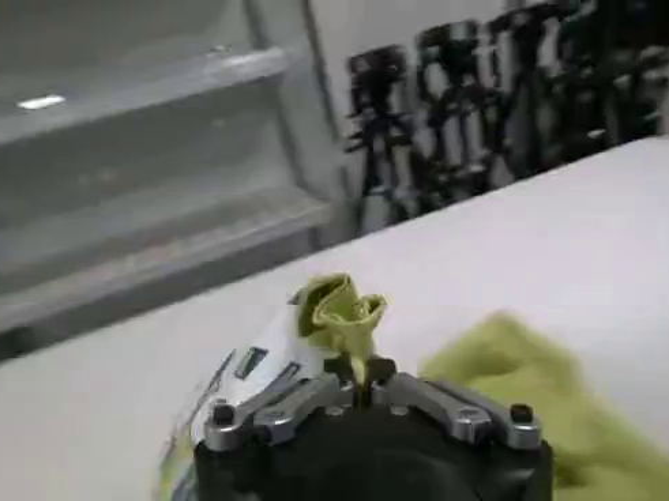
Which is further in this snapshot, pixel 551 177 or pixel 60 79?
pixel 60 79

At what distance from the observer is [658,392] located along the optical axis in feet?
0.96

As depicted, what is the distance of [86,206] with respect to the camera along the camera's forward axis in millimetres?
1272

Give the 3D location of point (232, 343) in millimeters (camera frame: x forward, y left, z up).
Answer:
(482, 110, -100)

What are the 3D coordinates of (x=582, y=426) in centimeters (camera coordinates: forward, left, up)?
(27.3, -15.2, -10.8)

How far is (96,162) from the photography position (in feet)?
4.12

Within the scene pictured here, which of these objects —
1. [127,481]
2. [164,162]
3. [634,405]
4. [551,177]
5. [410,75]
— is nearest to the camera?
[634,405]

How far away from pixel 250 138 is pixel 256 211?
0.28 m

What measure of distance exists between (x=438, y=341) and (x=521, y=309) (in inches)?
3.36

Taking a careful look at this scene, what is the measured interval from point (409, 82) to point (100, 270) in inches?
34.74

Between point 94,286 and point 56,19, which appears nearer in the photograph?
point 94,286

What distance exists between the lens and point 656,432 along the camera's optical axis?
26.5 centimetres

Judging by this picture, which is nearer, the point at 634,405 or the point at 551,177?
the point at 634,405

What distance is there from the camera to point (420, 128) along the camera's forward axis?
51.05 inches

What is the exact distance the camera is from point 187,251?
41.32 inches

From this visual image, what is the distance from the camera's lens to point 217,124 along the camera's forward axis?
1.33 meters

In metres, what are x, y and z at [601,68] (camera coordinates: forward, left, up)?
(1.453, -0.861, 0.587)

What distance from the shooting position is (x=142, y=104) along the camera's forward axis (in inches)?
37.16

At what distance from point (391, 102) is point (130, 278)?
2.624 ft

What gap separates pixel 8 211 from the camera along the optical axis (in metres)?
1.22

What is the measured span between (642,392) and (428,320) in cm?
18.1

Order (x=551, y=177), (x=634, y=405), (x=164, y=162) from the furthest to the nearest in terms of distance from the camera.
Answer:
(x=164, y=162) > (x=551, y=177) > (x=634, y=405)

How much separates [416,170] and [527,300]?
0.81m
